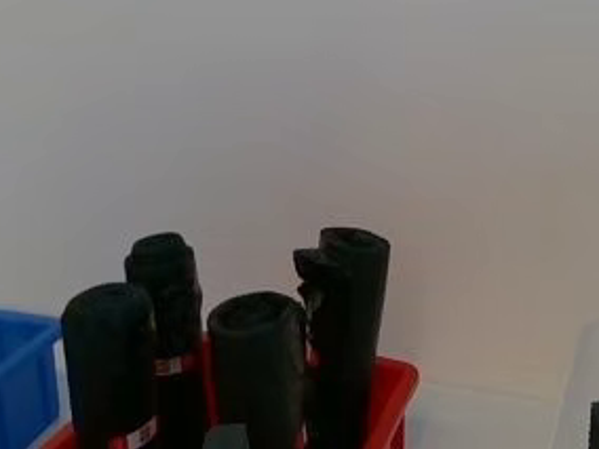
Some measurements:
As for pixel x=530, y=30 and pixel x=258, y=317, the farther away is pixel x=530, y=30.
Pixel x=258, y=317 lies at a distance from pixel x=224, y=203 of about two hundred sixty-one millimetres.
Pixel x=224, y=203 lies at roughly six hundred fifty-two millimetres from the camera.
The distance between the lens and pixel x=100, y=1 is six hundred twenty-eight millimetres.
Of pixel x=589, y=85 and pixel x=55, y=173, the one nearer the lens is pixel x=589, y=85.
The depth of pixel x=593, y=184 is five hundred twenty-four millimetres.
The distance of pixel x=589, y=85 from pixel x=530, y=30 is about fifty-one millimetres.
